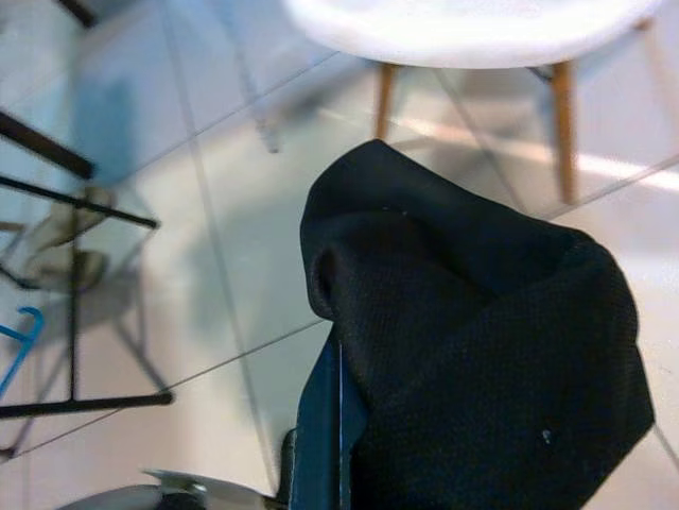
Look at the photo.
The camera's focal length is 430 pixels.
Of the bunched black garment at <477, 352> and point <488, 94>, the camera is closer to the bunched black garment at <477, 352>.
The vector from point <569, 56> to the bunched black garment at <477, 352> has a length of 17.5 inches.
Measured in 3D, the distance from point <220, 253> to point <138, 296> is 9.5 inches.
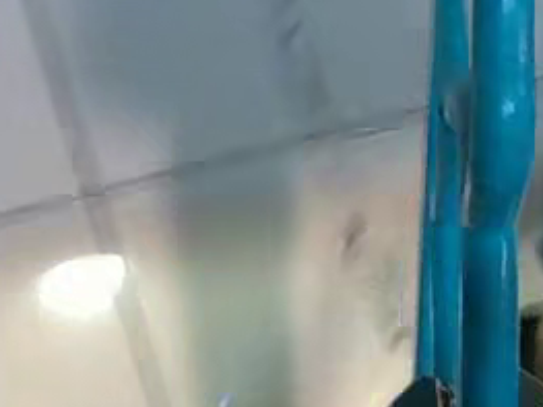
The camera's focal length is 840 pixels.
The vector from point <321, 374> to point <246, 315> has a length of 3.0 inches.
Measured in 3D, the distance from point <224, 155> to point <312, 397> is 8.0 inches.
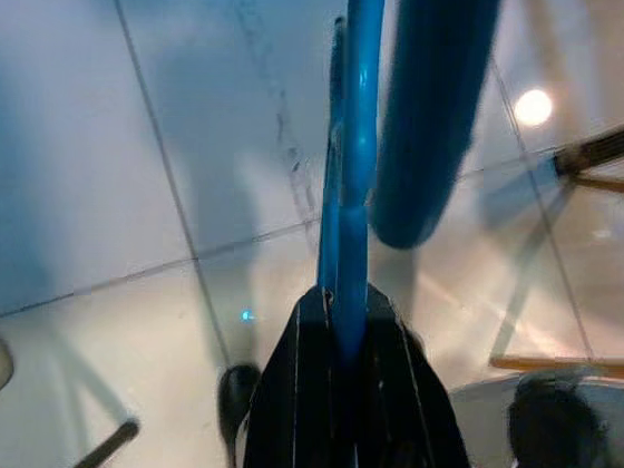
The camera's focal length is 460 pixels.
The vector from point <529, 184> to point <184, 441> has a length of 27.7 inches.
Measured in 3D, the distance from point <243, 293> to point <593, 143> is 24.7 inches.
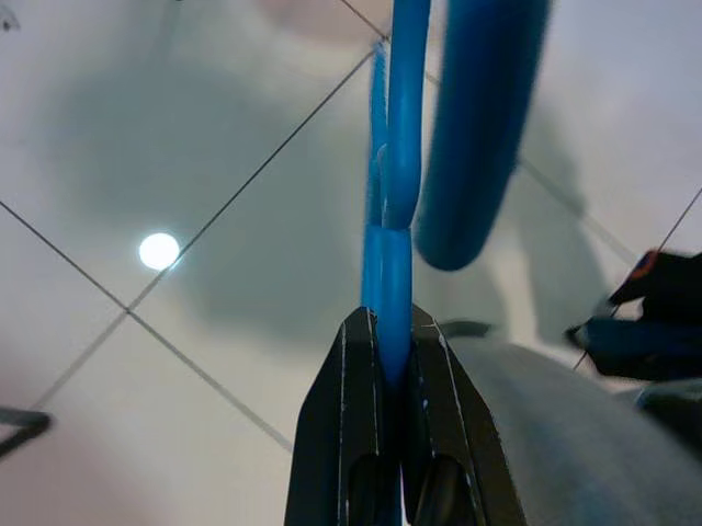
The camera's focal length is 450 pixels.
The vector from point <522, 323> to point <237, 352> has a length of 18.3 inches.
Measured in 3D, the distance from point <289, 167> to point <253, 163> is 2.4 inches.
